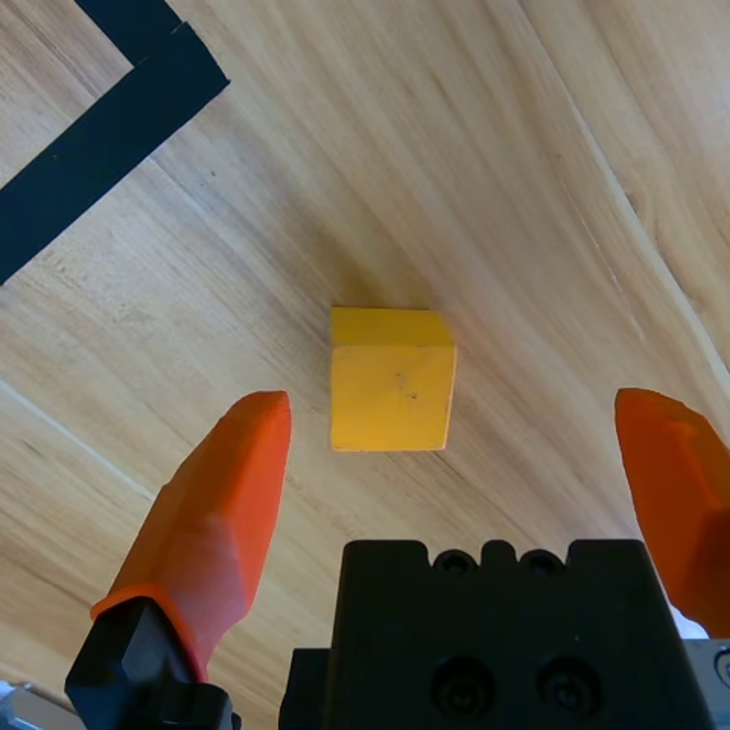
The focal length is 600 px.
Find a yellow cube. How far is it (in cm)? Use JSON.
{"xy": [390, 380], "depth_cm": 19.2}
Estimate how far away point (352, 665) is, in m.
0.066
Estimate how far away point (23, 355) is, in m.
0.207
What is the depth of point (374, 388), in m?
0.193
